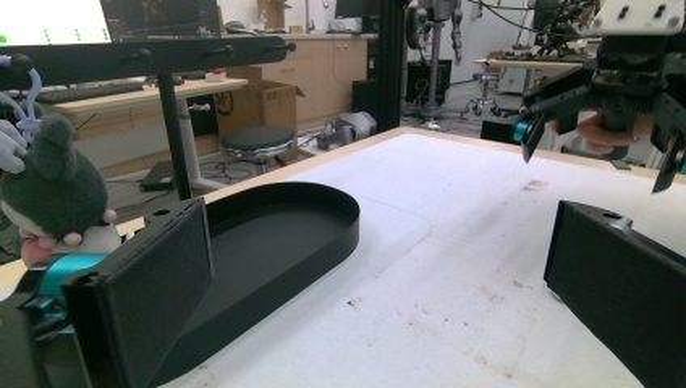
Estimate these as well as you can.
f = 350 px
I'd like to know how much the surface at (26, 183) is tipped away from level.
About 73°.

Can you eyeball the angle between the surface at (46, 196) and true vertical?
About 1°.

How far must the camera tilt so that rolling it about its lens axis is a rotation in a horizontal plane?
About 65°.

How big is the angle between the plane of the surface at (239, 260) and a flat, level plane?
About 1°.

